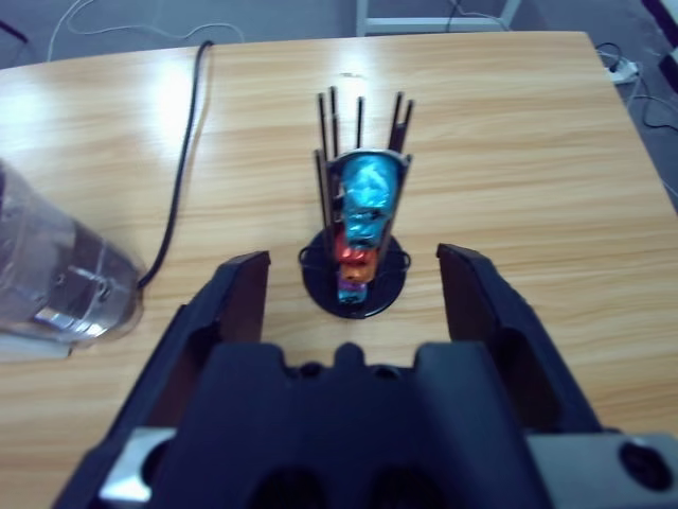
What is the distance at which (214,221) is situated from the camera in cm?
35.4

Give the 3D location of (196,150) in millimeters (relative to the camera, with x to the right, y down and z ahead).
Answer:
(-186, -147, 386)

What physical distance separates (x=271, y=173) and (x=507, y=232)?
28.4 centimetres

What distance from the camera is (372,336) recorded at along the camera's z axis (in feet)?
1.032

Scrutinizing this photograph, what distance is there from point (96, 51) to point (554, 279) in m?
2.157

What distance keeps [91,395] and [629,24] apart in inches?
108.19

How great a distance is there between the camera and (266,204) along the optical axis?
0.363m

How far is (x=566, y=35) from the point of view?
1.546 ft

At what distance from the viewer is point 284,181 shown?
0.374 m

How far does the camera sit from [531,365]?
0.068m

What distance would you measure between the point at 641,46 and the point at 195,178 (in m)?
2.434

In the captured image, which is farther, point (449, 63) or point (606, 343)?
point (449, 63)

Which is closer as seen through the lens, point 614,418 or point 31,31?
point 614,418

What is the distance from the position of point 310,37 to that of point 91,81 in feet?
4.770

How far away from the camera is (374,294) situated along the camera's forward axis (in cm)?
32.1

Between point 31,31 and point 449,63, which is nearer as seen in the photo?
point 449,63

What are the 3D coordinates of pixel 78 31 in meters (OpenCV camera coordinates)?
(-1.393, -1.235, 1.552)

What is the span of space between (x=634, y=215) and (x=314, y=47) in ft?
1.550

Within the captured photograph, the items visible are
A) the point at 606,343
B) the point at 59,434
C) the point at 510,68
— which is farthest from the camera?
the point at 510,68

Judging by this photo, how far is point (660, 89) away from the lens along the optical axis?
4.935ft

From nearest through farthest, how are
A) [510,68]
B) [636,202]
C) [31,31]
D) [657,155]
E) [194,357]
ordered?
[194,357]
[636,202]
[510,68]
[657,155]
[31,31]

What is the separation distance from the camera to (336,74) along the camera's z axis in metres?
0.433

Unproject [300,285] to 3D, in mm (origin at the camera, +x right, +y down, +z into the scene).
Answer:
(-50, 17, 331)
